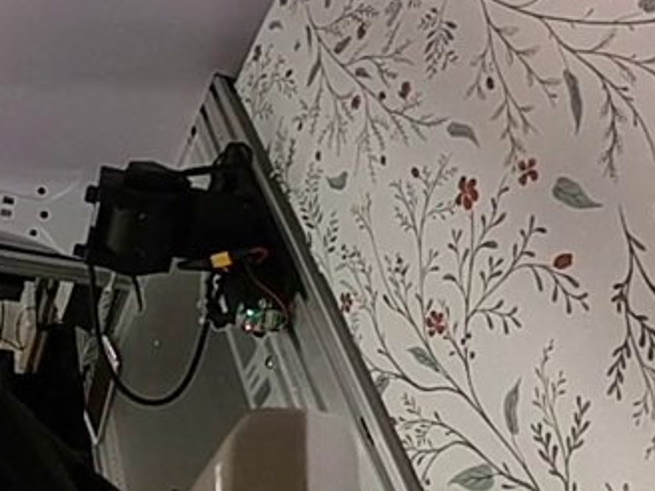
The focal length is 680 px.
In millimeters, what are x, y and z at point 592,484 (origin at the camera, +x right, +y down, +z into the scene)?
(123, 111, 287)

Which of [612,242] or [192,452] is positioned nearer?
[612,242]

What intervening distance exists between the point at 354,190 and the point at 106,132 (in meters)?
0.383

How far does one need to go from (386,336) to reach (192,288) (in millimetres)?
318

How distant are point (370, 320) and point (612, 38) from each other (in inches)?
9.17

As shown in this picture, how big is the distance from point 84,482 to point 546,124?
0.275 metres

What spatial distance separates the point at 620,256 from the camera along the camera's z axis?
0.294m

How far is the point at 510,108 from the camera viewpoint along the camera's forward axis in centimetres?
36.5

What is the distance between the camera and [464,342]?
372mm

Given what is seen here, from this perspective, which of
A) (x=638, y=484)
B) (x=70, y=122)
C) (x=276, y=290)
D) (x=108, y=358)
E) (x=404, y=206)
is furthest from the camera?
(x=108, y=358)

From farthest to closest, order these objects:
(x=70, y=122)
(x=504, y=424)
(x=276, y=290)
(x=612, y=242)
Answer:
1. (x=70, y=122)
2. (x=276, y=290)
3. (x=504, y=424)
4. (x=612, y=242)

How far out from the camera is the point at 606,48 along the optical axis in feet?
1.019

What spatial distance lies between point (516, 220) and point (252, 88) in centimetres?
36.7

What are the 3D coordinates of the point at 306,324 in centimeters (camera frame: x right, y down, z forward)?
(-1.5, 5.9, 50.8)

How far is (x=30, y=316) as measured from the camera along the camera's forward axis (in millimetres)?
1337

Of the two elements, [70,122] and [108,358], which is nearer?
[70,122]

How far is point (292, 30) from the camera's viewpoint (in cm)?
59.1

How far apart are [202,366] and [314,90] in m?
0.288

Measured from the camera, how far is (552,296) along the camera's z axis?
0.326 metres

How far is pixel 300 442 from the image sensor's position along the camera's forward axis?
0.250 feet

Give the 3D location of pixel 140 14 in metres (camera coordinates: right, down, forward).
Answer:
(-0.190, -0.237, 0.655)

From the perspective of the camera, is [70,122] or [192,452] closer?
[192,452]

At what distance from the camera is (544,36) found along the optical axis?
346 mm
